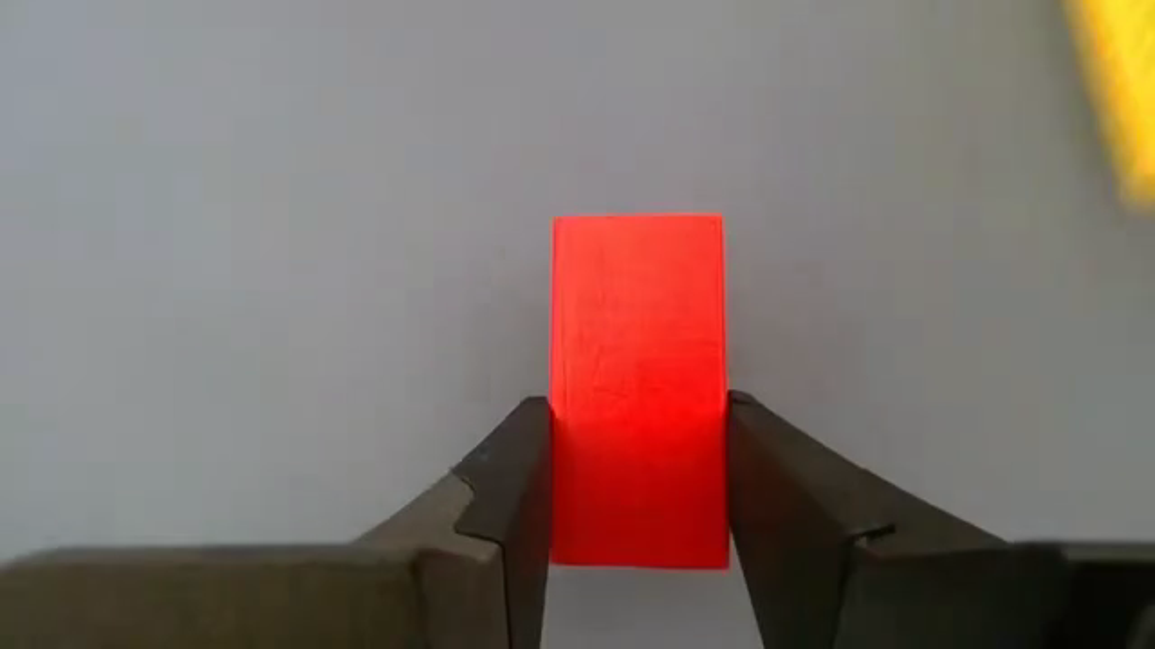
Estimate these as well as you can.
Input: How far does the red block extend at its longest (cm)? Reply in plain English.
Output: 6.4 centimetres.
Input: Please work out how wide the red block is. (Unit: cm) Reply in plain English.
Output: 3.2 centimetres
